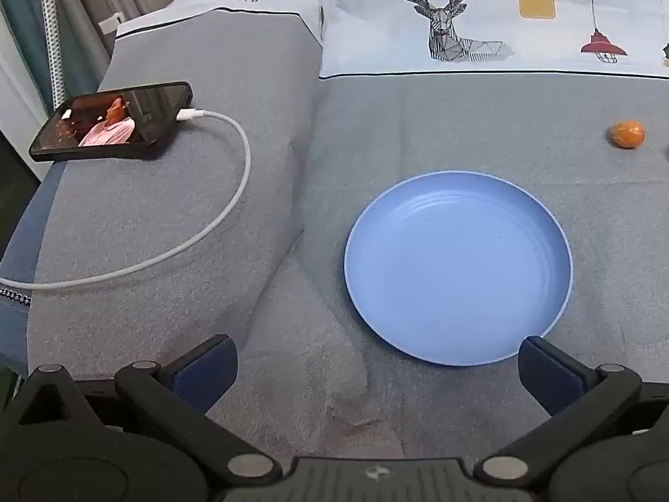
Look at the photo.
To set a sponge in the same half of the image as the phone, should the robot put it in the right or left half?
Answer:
left
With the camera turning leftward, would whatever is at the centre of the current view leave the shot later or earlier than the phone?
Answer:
earlier
